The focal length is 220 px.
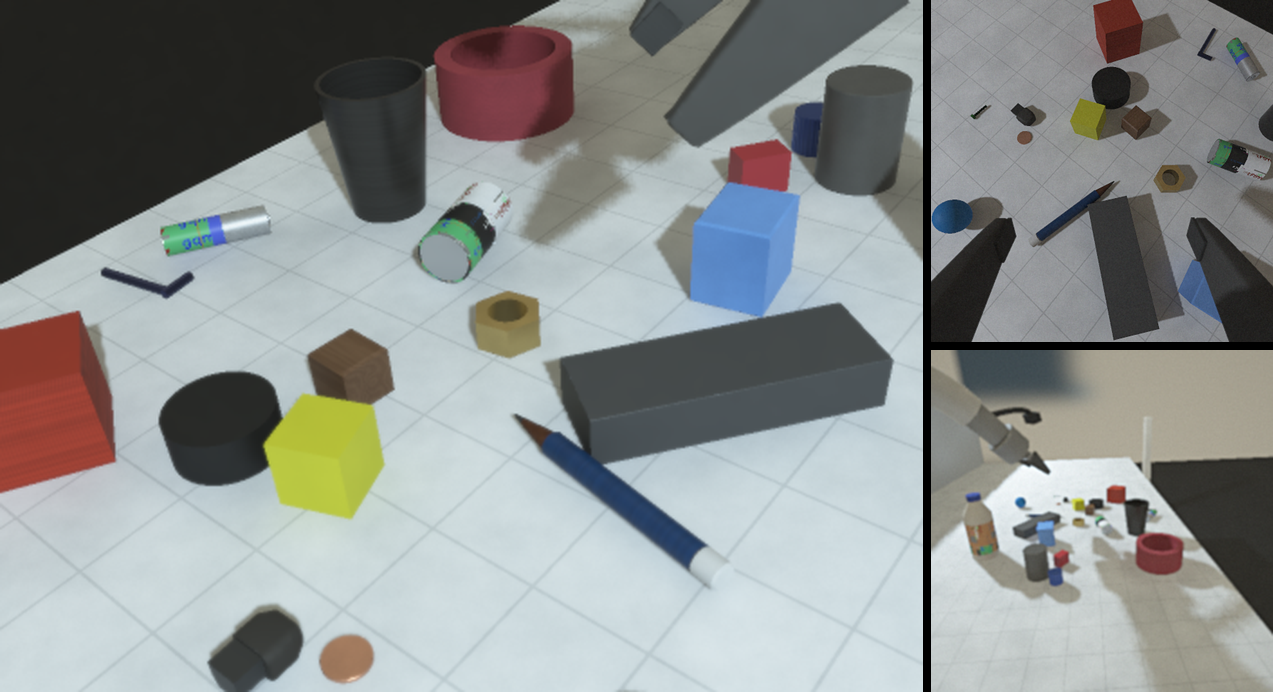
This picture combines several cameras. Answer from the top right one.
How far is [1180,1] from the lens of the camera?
0.364 meters

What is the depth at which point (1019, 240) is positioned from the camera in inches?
10.78

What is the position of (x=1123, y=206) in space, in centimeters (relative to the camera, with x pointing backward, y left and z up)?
(-25.0, -2.5, -4.1)

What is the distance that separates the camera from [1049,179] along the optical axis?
0.293m

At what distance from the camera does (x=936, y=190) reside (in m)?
0.299

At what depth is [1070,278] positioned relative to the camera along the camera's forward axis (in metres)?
0.258

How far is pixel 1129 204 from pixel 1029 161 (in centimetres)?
14.8

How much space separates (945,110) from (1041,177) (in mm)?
184

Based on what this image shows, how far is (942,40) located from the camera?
0.371 metres

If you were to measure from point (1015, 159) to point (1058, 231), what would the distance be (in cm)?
11.5

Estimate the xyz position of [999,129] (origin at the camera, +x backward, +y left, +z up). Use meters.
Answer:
(-0.319, 0.147, 0.059)

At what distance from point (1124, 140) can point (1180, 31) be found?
0.210 meters

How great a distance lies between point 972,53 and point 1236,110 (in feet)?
1.360

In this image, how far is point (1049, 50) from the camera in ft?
1.155

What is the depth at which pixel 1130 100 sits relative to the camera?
31.8 cm

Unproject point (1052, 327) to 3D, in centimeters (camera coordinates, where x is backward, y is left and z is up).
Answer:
(-24.6, 5.5, -17.5)

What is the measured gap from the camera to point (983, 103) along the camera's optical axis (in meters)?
0.332
